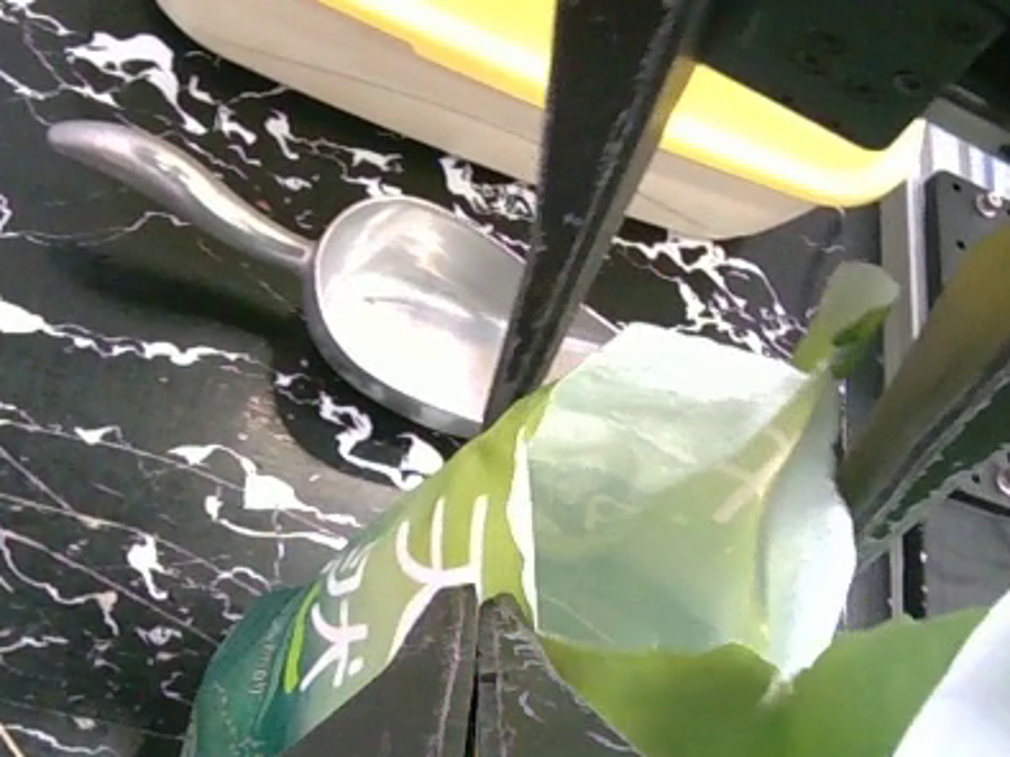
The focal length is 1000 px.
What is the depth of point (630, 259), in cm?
45.9
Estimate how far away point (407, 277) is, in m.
0.376
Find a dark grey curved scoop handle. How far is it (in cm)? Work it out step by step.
Pixel: (116, 149)
Edge pixels: (70, 123), (309, 255)
Span in the image = √((309 - 70)² + (255 - 123)²) = 273 px
True span ≈ 8.8 cm
Distance from the camera = focal length × true span / span in the image = 1000 × 8.8 / 273 = 32.2 cm
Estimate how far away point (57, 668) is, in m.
0.312
